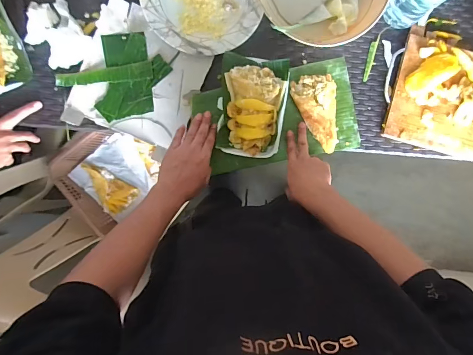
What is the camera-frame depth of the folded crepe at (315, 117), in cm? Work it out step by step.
Edges: (326, 74), (328, 154)
True span across the line of sight ≈ 15.5 cm
Span in pixels = √((328 - 326)² + (154 - 74)²) = 80 px
Focal length ≈ 320 px
Distance = focal length × true span / span in pixels = 320 × 15.5 / 80 = 62.0 cm
